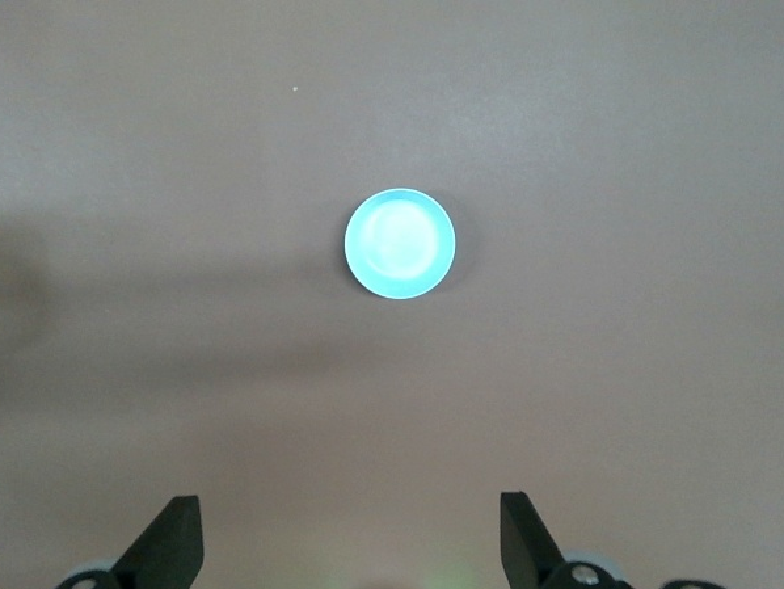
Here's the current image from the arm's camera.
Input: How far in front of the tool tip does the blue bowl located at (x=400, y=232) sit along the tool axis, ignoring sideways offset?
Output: Around 421 millimeters to go.
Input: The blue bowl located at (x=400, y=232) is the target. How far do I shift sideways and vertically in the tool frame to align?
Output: Shift 32 millimeters to the right and 106 millimeters up.
